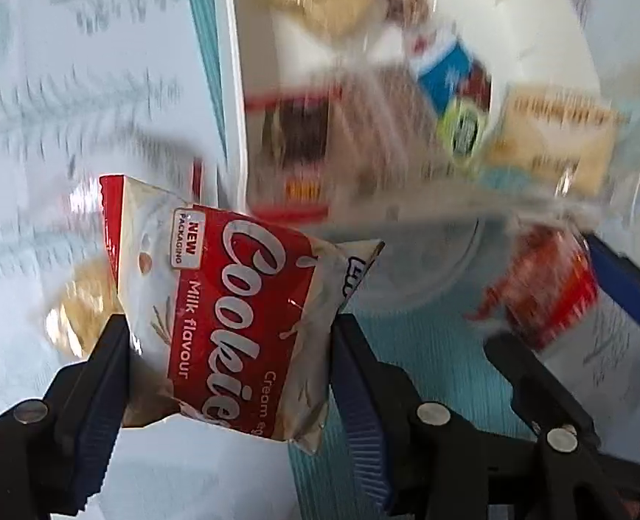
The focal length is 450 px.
depth reading for the spot at pixel x=192, y=133 (millimetres):
295
lens-to-spot at pixel x=415, y=18 distance (millimetres):
336
proximity winner the spot at pixel x=101, y=47 vs the spot at pixel x=367, y=457:
spot at pixel x=367, y=457
true distance the spot at pixel x=124, y=19 to the spot at pixel x=331, y=141 (millimetres):
180
